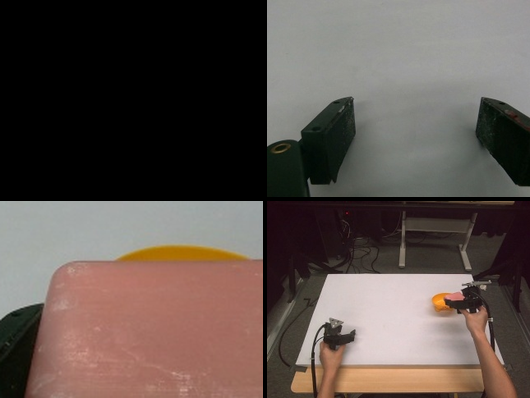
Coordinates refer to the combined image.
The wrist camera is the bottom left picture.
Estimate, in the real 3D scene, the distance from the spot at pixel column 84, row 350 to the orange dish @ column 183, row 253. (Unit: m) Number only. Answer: 0.136
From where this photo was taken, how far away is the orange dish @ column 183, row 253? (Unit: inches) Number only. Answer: 7.7
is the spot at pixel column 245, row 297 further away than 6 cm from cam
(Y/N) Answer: Y
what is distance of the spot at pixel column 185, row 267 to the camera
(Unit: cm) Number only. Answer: 8.7
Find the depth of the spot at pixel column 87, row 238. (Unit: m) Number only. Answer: 0.293
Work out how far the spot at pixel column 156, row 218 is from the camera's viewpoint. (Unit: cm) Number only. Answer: 29.3
